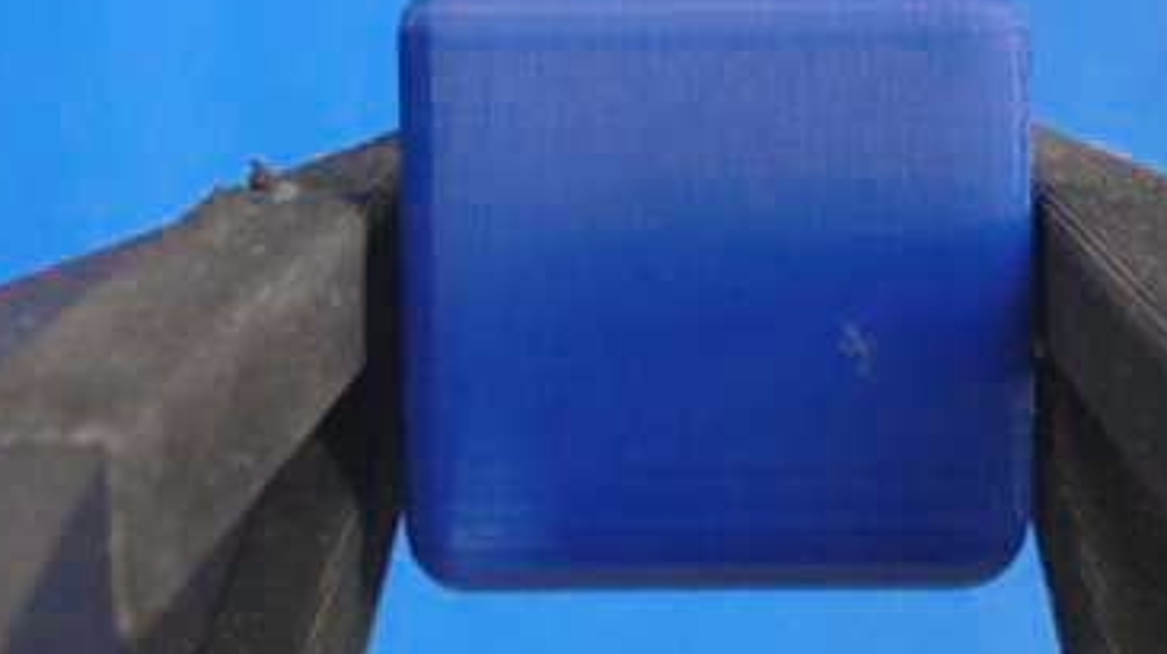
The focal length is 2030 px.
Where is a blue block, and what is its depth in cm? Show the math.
Location: (712, 279)
Edges: (403, 280), (1028, 280)
Size in pixels = 1028 − 403 = 625 px
Physical size ≈ 4.2 cm
Distance = focal length × physical size ÷ size in pixels = 2030 × 4.2 ÷ 625 = 13.6 cm
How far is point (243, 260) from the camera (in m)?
0.124
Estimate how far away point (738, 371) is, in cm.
13.7
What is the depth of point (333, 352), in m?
0.133
